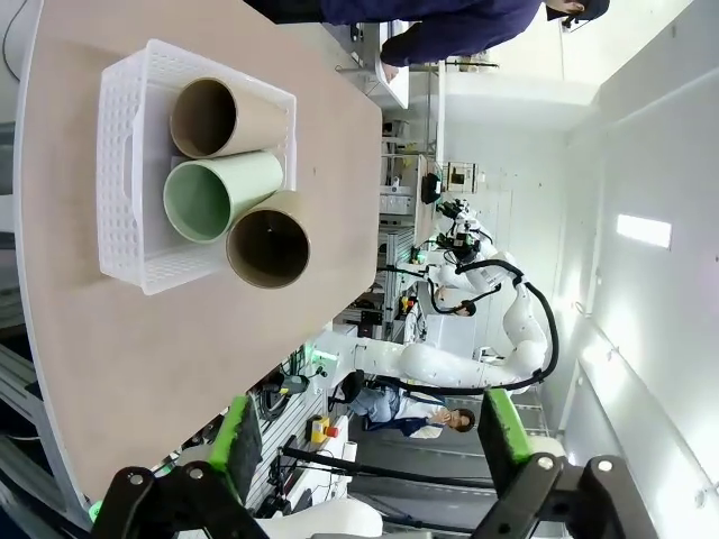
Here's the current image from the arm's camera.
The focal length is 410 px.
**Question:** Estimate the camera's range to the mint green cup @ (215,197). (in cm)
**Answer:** Around 45.1 cm.

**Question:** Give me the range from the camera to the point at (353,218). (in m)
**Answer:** Roughly 1.054 m from the viewpoint.

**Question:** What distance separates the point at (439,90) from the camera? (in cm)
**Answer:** It's roughly 378.7 cm from the lens.

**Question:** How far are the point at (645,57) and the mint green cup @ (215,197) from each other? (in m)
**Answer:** Just about 3.154 m.

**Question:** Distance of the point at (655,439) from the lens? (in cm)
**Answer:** Looks like 184.8 cm.

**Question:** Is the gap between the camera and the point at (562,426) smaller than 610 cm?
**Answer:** Yes

